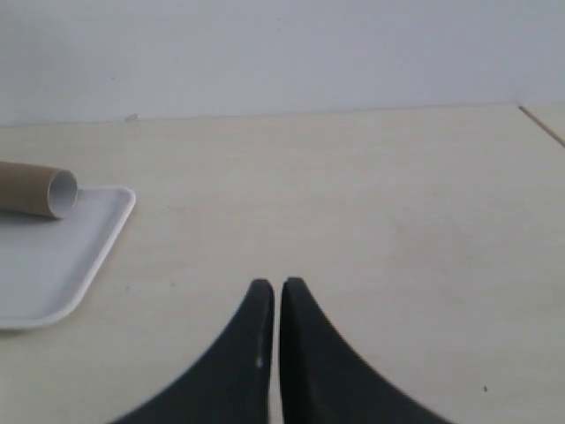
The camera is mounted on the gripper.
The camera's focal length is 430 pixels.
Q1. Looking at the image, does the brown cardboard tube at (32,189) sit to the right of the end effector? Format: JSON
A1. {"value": false}

